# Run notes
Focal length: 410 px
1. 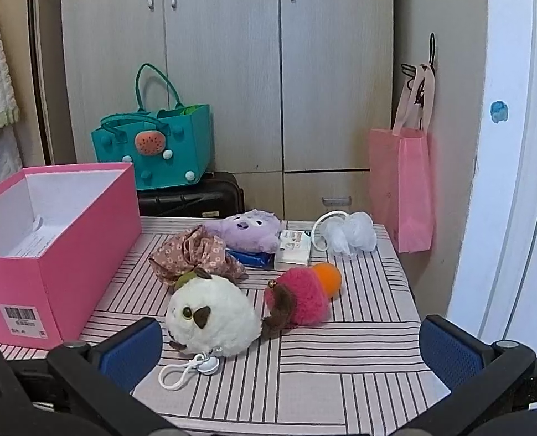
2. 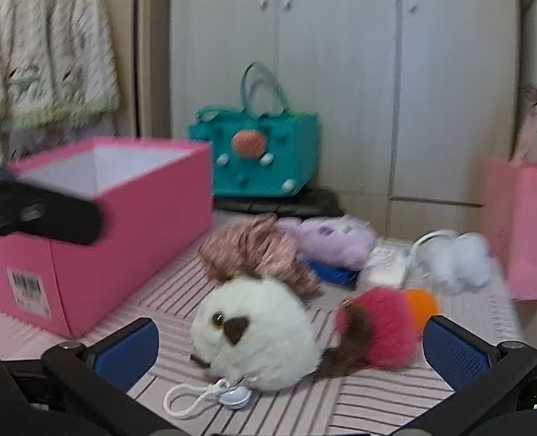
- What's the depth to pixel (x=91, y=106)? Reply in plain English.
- The estimated depth of pixel (x=91, y=106) from the camera is 1302 mm.
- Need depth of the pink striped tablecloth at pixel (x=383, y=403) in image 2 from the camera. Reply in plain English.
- The z-distance from the camera to the pink striped tablecloth at pixel (x=383, y=403) in image 2 is 251 mm.
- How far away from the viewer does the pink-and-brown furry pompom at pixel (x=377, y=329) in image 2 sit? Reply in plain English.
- The camera depth at the pink-and-brown furry pompom at pixel (x=377, y=329) in image 2 is 279 mm.
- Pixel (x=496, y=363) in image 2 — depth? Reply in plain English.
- The camera is separated from pixel (x=496, y=363) in image 2 by 86 mm.
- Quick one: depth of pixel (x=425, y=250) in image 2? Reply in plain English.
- Measured from the camera, pixel (x=425, y=250) in image 2 is 421 mm away.
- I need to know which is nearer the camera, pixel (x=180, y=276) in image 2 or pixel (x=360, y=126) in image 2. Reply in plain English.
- When pixel (x=180, y=276) in image 2 and pixel (x=360, y=126) in image 2 are compared by distance to the camera, the closer is pixel (x=180, y=276) in image 2.
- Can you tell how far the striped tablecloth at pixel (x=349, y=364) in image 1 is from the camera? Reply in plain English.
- In camera coordinates, the striped tablecloth at pixel (x=349, y=364) in image 1 has a depth of 357 mm.
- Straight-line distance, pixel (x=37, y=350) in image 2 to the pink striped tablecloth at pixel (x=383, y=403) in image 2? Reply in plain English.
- Measured point to point, pixel (x=37, y=350) in image 2 and the pink striped tablecloth at pixel (x=383, y=403) in image 2 are 271 mm apart.
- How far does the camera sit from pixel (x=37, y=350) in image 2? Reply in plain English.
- From the lens, pixel (x=37, y=350) in image 2 is about 289 mm away.
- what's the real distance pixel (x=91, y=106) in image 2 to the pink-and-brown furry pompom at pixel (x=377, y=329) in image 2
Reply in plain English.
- The distance from pixel (x=91, y=106) in image 2 to the pink-and-brown furry pompom at pixel (x=377, y=329) in image 2 is 1318 mm.
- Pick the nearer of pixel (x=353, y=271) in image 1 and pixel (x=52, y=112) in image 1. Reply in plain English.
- Between pixel (x=52, y=112) in image 1 and pixel (x=353, y=271) in image 1, the nearer to the camera turns out to be pixel (x=353, y=271) in image 1.
